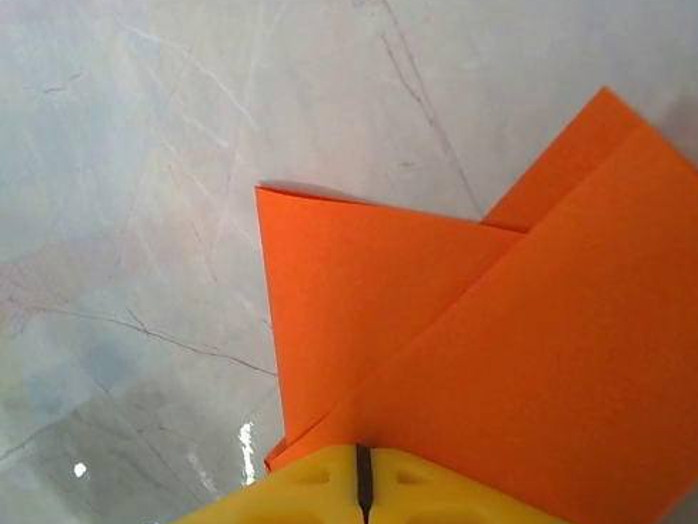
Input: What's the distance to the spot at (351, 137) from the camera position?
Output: Looks like 2.9 in.
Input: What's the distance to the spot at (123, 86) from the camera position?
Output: Looks like 3.9 in.
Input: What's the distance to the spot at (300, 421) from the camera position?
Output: Looks like 3.8 in.
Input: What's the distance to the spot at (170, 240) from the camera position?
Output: Looks like 4.2 in.
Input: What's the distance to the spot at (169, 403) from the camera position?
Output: Looks like 5.2 in.
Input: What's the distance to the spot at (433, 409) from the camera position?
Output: Looks like 3.0 in.
